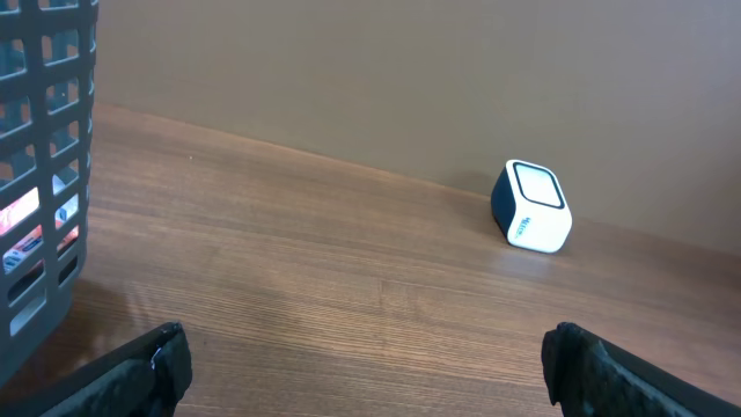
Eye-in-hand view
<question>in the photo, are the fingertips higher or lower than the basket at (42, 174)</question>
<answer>Lower.</answer>
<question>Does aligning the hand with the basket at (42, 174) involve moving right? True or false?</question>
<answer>False.</answer>
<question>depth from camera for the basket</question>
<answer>About 18.0 cm.</answer>
